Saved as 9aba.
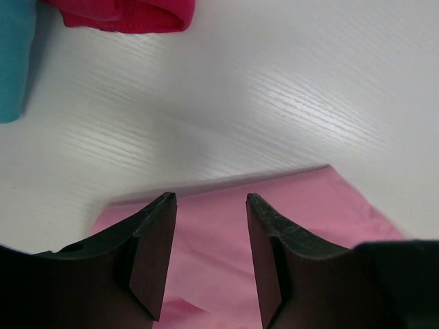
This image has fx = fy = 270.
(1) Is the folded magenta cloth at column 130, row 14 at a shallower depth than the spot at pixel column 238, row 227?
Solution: Yes
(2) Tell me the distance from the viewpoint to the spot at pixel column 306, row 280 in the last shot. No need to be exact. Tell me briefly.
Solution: Estimated at 49 millimeters.
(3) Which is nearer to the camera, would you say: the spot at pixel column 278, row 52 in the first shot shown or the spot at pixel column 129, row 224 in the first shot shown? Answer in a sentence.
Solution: It's the spot at pixel column 129, row 224 in the first shot shown.
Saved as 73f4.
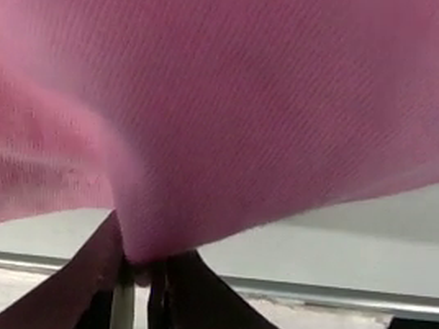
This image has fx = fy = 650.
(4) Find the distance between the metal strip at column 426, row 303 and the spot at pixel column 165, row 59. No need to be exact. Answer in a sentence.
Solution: My estimate is 132 millimeters.
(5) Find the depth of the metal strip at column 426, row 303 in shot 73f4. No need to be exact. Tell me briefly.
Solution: 192 millimeters from the camera.
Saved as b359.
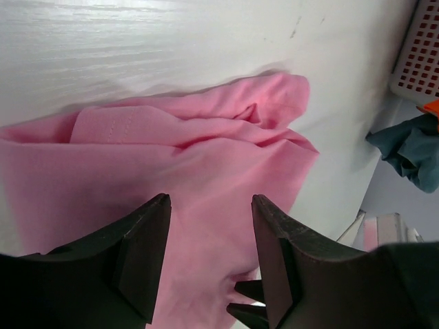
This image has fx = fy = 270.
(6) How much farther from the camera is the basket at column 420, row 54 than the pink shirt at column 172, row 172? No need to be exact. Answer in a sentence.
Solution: The basket at column 420, row 54 sits 225 millimeters further back.
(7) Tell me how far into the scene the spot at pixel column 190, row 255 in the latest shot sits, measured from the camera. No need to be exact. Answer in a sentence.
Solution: Its depth is about 219 millimeters.
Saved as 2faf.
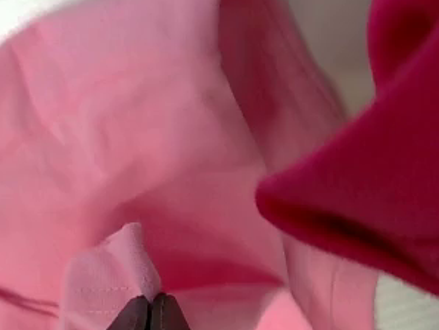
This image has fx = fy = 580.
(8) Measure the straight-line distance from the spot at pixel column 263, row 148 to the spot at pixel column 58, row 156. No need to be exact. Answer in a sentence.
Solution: I get 66 millimeters.
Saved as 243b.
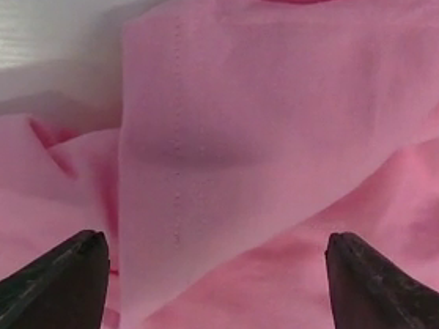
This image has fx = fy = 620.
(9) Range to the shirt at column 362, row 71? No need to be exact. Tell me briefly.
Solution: Somewhere near 169 millimeters.
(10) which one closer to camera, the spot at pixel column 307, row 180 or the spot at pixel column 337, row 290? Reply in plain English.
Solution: The spot at pixel column 337, row 290, by the look of it.
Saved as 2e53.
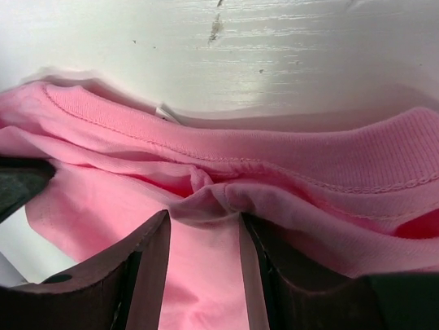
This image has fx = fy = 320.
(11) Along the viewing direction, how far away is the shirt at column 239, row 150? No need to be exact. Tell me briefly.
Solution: Roughly 118 millimeters.
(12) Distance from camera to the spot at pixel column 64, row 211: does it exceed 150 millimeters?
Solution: Yes
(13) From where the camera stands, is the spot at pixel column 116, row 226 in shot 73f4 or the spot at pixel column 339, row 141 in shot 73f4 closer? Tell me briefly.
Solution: the spot at pixel column 339, row 141 in shot 73f4
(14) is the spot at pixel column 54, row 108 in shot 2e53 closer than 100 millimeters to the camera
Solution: No
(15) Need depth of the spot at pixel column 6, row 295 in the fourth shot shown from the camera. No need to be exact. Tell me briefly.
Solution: About 207 millimeters.
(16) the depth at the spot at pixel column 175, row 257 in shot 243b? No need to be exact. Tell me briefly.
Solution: Roughly 180 millimeters.
